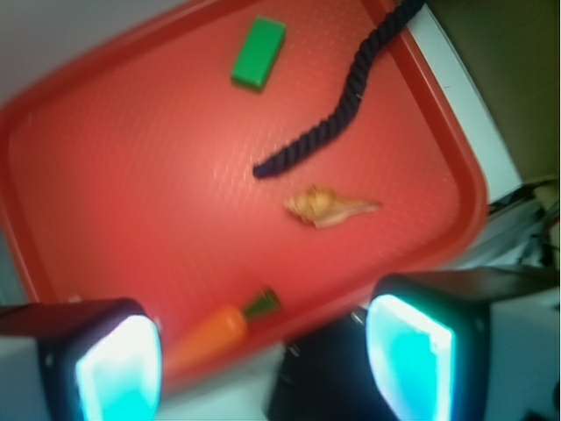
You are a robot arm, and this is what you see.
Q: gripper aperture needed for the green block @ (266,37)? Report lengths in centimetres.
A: 3 centimetres
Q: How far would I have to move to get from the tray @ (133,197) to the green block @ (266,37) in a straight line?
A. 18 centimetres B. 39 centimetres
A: A. 18 centimetres
